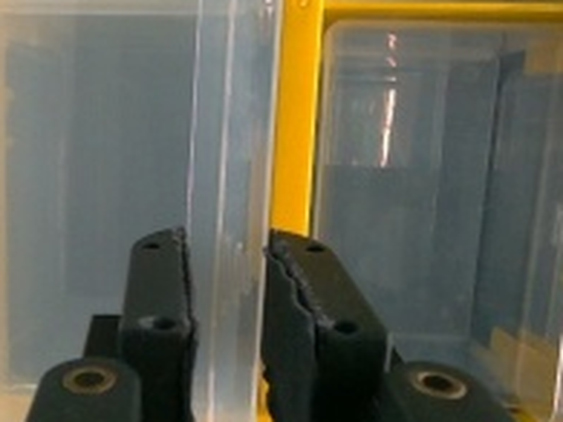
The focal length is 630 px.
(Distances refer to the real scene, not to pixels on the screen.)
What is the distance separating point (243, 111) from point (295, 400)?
0.125ft

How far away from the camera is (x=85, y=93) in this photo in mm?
170

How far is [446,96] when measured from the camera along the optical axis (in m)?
0.25

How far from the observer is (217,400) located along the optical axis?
0.280 feet

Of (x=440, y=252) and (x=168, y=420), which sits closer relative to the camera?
(x=168, y=420)

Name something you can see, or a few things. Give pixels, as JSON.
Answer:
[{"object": "clear plastic drawer", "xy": [44, 177]}]

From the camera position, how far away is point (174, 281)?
0.274 feet

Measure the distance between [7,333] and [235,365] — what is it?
123 millimetres

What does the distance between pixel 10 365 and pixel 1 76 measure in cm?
8.8

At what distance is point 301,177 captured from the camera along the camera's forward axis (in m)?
0.19

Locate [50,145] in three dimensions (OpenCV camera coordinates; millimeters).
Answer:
(-66, -19, 171)

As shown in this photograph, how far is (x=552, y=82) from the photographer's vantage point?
8.29 inches

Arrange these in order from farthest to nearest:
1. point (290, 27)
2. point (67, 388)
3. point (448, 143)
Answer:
point (448, 143) > point (290, 27) > point (67, 388)

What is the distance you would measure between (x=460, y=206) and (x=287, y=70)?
10.6 cm

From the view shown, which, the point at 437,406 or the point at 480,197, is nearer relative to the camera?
the point at 437,406

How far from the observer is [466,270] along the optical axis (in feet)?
0.86

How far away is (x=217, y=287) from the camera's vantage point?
0.09 meters

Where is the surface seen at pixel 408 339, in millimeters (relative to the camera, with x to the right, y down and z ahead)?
(49, 52, 263)
